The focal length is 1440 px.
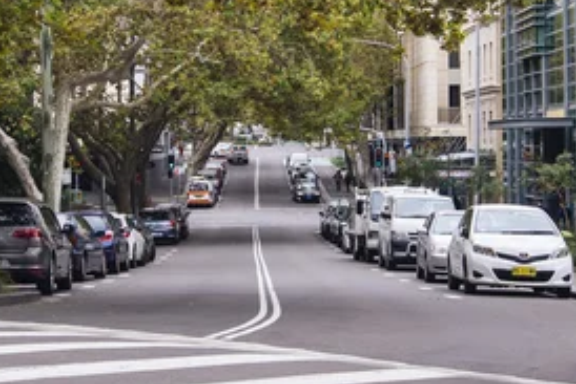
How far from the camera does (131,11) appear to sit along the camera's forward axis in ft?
117

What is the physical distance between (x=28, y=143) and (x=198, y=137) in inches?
1280

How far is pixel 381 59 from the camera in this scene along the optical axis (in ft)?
233

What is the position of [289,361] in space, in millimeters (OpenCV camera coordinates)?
(7, 1427, 12203)

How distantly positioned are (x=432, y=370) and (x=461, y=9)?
9047 millimetres

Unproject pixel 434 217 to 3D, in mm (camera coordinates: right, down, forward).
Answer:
(2957, 505, 29312)

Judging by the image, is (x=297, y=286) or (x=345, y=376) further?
(x=297, y=286)

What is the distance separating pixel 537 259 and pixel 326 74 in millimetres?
18775

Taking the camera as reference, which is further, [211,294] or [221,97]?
[221,97]

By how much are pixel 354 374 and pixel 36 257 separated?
12.5 m

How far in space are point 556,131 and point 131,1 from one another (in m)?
20.8

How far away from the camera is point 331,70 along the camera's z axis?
4057 centimetres

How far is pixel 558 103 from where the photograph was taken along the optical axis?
50.2 metres

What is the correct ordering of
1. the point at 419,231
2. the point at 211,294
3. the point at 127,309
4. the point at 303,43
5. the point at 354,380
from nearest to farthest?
the point at 354,380 < the point at 127,309 < the point at 211,294 < the point at 419,231 < the point at 303,43

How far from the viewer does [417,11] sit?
67.4ft

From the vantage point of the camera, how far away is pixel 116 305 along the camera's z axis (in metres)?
21.5

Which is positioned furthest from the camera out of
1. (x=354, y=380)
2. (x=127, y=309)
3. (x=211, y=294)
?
(x=211, y=294)

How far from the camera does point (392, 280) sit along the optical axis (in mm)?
29634

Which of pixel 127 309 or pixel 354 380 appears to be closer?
pixel 354 380

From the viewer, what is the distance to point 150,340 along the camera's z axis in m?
14.0

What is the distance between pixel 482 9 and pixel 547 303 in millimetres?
5237

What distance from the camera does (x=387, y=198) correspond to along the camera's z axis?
36073 millimetres

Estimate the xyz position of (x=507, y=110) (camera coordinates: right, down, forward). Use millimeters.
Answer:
(9083, -3397, 59664)
